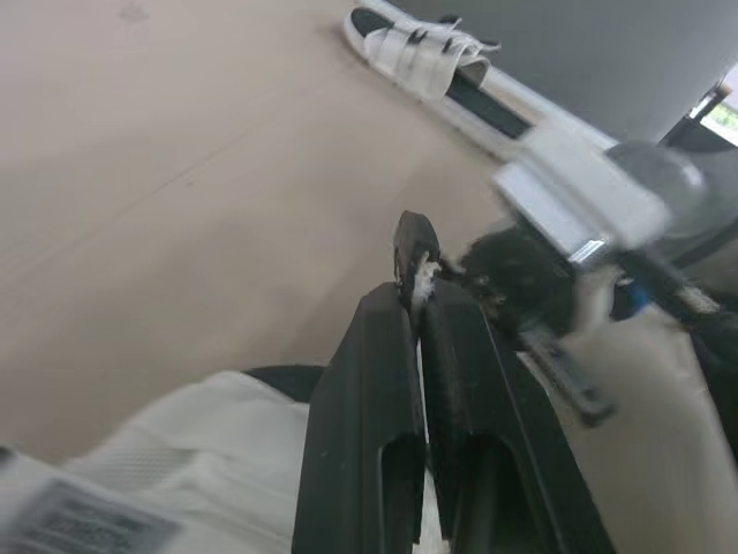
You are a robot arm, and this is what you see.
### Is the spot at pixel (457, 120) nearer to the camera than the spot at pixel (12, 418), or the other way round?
The spot at pixel (12, 418).

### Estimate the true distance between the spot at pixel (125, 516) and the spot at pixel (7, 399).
Around 0.057 meters.

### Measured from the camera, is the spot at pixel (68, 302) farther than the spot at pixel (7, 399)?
Yes.

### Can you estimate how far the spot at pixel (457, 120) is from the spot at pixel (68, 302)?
Around 0.372 meters.

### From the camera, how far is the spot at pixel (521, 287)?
Around 0.162 meters.

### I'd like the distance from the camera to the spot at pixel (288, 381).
Around 0.190 meters.

